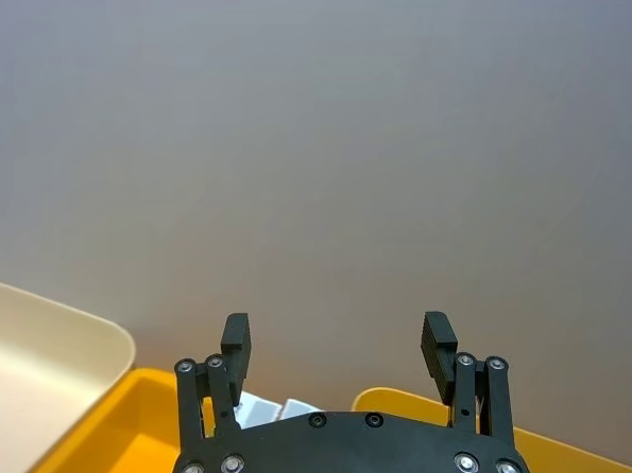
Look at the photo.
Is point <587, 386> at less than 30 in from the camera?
Yes
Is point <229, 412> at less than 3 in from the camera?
No
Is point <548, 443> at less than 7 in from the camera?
No
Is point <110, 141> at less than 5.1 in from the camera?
No
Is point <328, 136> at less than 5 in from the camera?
No
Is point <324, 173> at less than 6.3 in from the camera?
No
